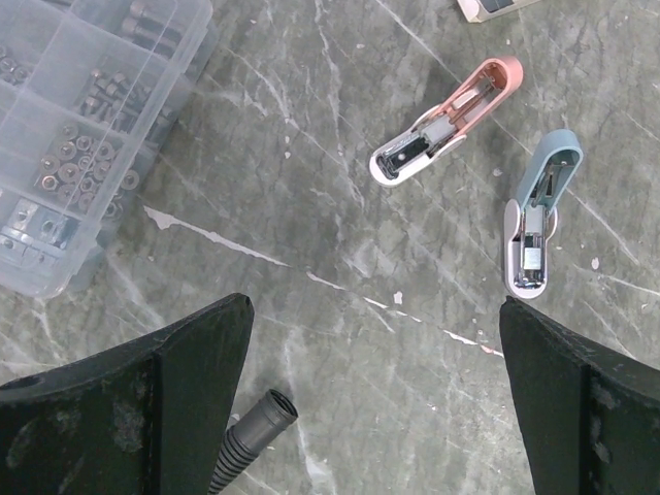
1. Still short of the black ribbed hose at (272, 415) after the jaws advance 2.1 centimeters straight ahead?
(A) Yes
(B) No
B
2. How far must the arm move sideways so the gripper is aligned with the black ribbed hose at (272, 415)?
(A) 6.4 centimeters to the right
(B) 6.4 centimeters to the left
B
